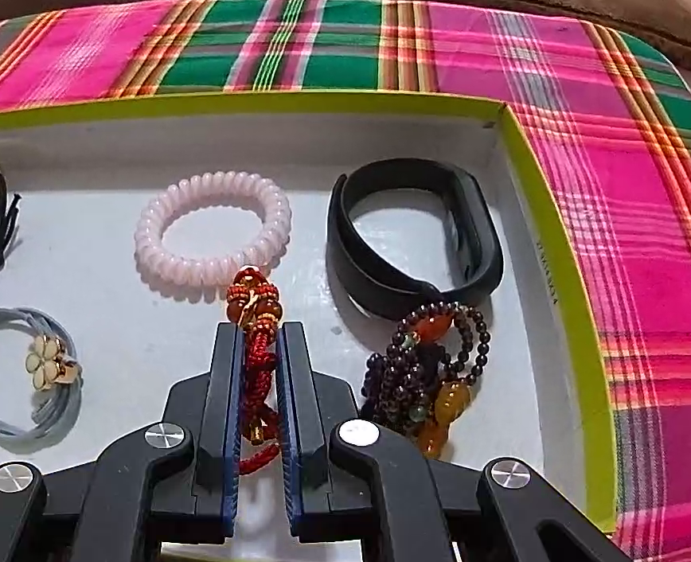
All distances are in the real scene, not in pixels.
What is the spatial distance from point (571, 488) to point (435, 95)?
0.138 meters

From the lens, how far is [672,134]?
21.6cm

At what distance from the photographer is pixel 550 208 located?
0.465 feet

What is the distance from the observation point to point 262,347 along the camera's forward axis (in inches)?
4.72

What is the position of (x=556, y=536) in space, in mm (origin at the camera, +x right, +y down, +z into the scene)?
(32, 38, 60)

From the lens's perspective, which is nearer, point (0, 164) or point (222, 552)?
point (222, 552)

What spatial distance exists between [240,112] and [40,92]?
156 mm

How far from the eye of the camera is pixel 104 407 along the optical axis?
0.131 m

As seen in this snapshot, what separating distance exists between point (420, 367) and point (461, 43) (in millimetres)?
212

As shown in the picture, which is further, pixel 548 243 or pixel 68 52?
pixel 68 52

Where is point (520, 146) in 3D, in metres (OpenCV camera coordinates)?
(0.063, -0.044, 0.160)

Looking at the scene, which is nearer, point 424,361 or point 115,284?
point 424,361

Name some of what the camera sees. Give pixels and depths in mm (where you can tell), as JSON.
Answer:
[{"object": "pink coil tie", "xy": [212, 232]}, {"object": "black band", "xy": [417, 239]}, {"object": "dark bead bracelet", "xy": [425, 366]}, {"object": "red beaded cord", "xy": [254, 318]}, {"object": "flower", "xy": [47, 362], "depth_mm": 121}]

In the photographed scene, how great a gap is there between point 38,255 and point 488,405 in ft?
0.548

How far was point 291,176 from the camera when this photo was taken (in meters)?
0.184

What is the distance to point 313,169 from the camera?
18.4 cm

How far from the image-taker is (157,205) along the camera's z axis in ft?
0.546

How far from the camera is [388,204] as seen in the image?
179 mm
